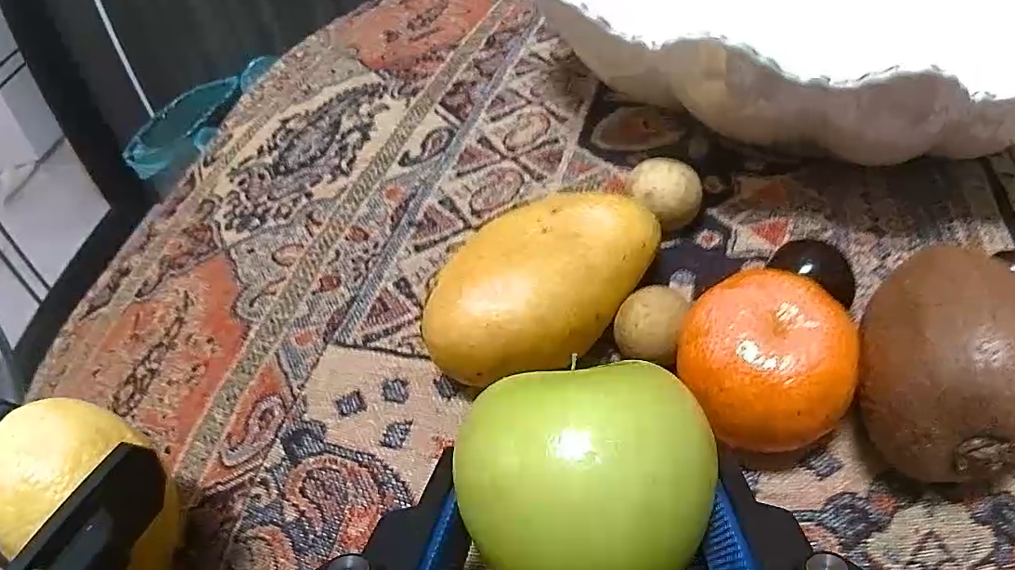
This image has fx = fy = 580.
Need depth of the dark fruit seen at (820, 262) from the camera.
Maybe 15.5 centimetres.
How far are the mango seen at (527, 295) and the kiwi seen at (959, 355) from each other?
10.3 centimetres or so.
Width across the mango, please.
I'd put it at 4.6 centimetres.
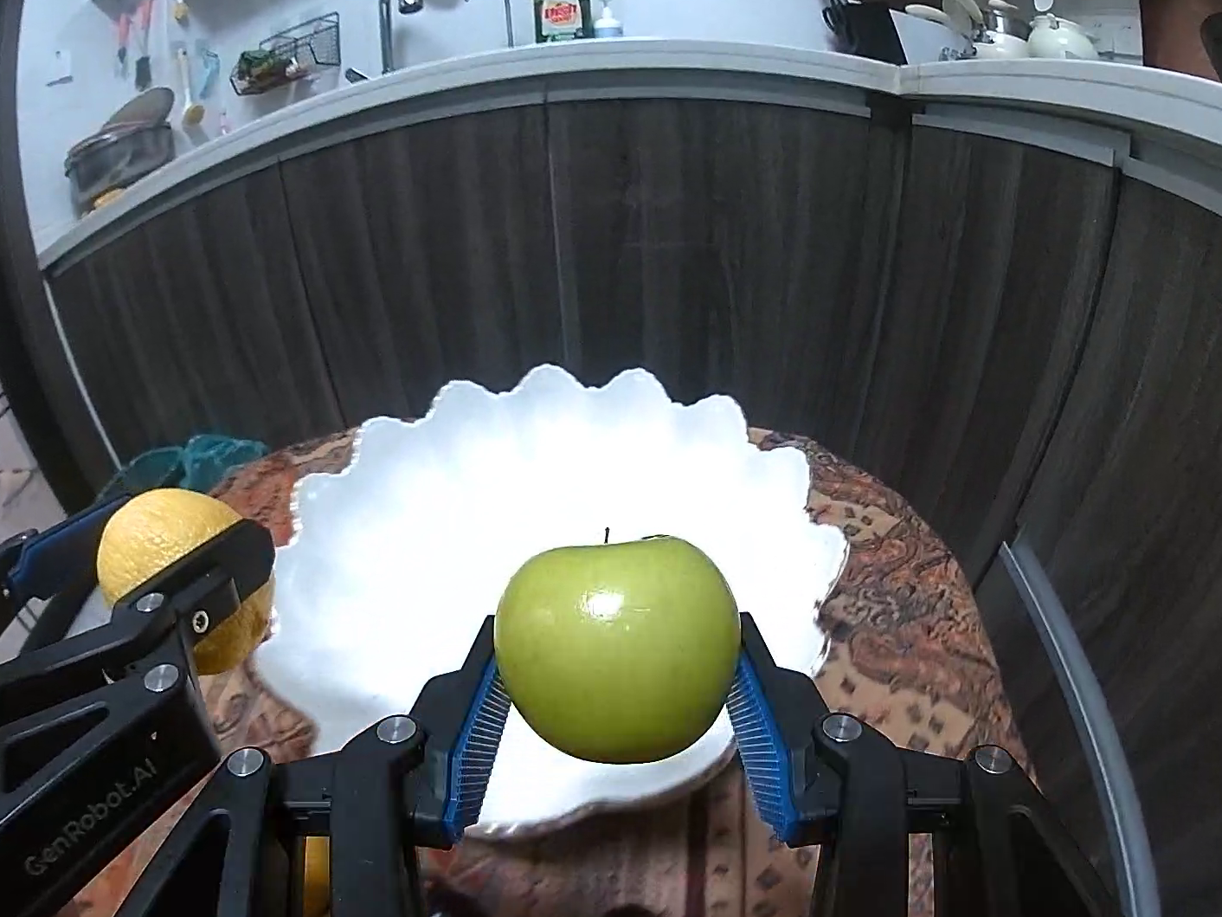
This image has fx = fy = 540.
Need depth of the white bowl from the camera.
Maybe 30.3 centimetres.
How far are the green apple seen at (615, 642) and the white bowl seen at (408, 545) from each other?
24.9 centimetres or so.
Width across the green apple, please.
I'd put it at 4.5 centimetres.
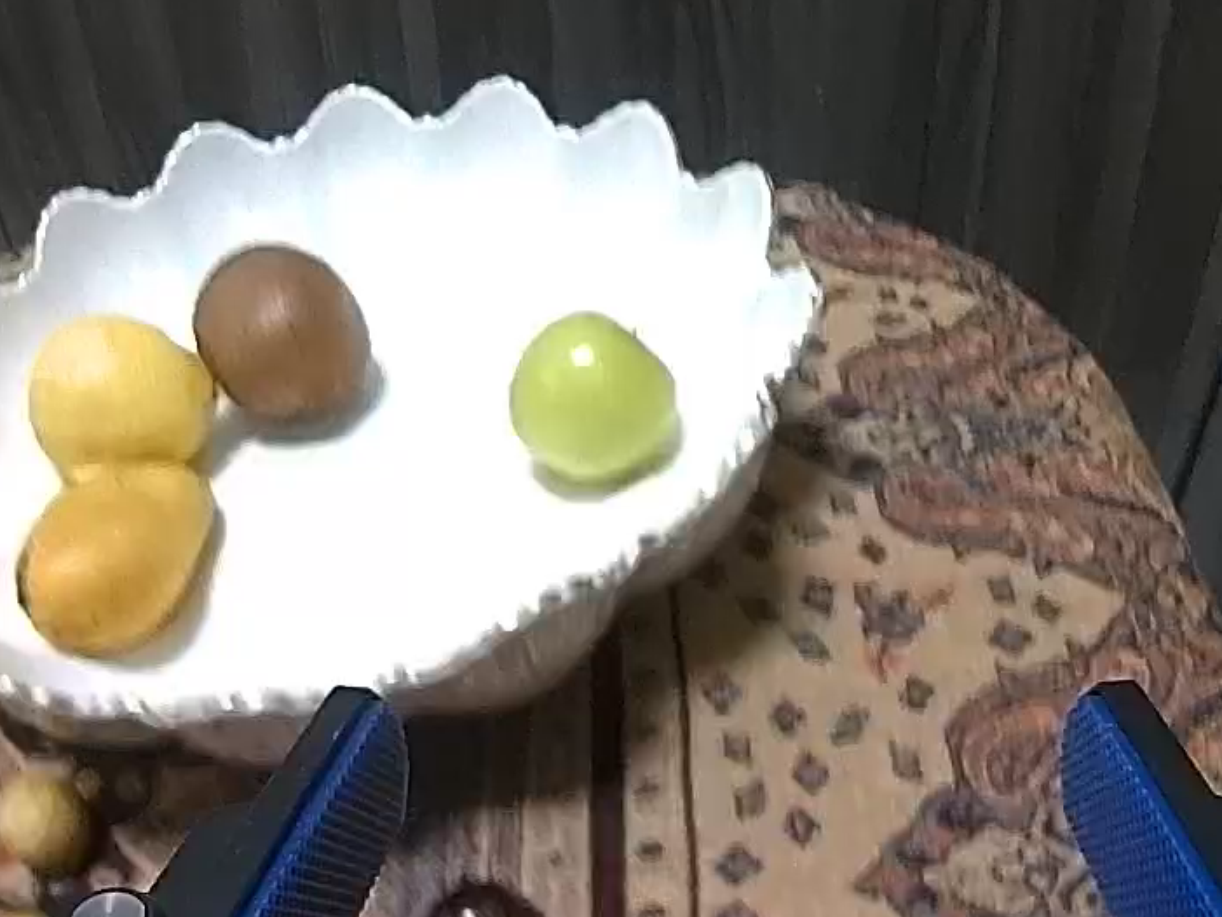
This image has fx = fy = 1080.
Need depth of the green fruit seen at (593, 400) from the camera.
Maybe 29.2 centimetres.
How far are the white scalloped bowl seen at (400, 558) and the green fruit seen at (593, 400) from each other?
7.4 centimetres or so.
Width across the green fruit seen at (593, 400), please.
I'd put it at 4.4 centimetres.
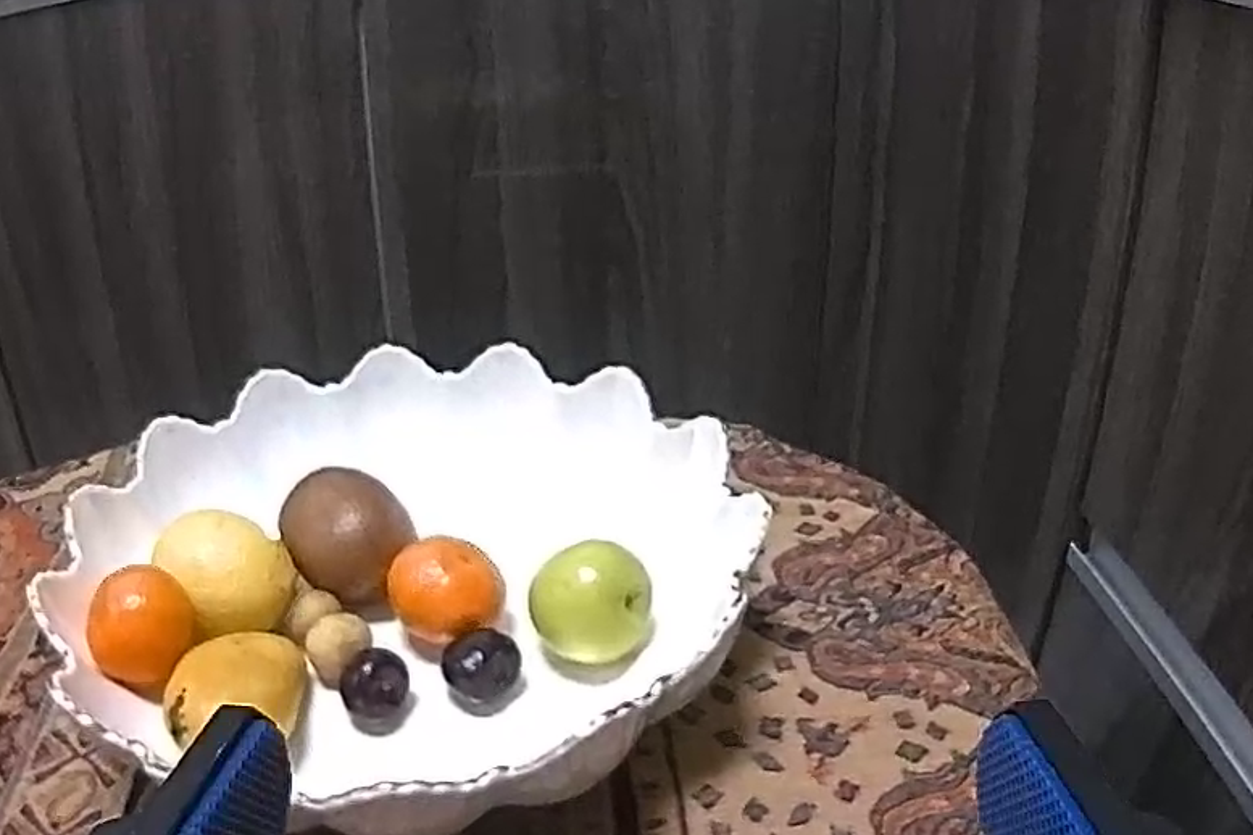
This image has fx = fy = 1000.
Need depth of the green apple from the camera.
Maybe 36.7 centimetres.
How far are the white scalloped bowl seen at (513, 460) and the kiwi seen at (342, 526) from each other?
10.8 centimetres or so.
